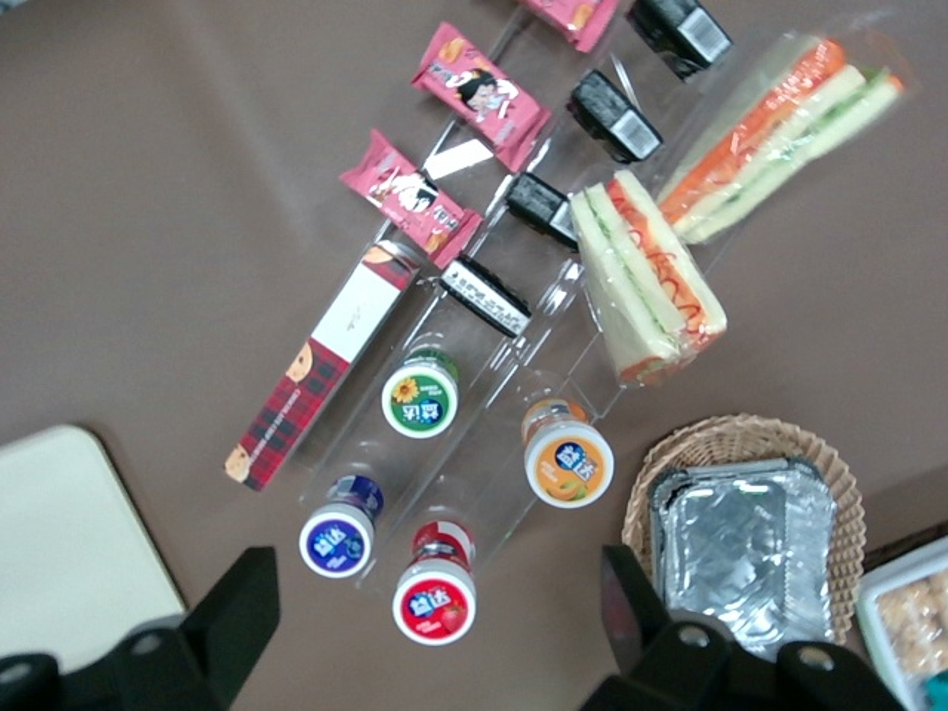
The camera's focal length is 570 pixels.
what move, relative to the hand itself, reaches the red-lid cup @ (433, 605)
2 centimetres left, 14 centimetres down and 21 centimetres forward from the fingertips.
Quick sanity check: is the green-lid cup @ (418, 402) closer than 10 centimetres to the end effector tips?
Nope.
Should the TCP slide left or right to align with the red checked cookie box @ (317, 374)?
My answer: left.
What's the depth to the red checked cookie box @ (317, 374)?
Somewhere near 47 centimetres.
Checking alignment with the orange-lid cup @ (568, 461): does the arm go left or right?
Right, judging by the image.
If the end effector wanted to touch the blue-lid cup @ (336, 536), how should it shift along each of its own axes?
In the tool frame, the offset from the fingertips to the blue-lid cup @ (336, 536) is 10 centimetres left, 12 centimetres down and 26 centimetres forward.
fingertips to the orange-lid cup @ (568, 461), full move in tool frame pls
In gripper coordinates, the offset from the fingertips to the orange-lid cup @ (568, 461) is 6 centimetres right, 4 centimetres down and 20 centimetres forward.
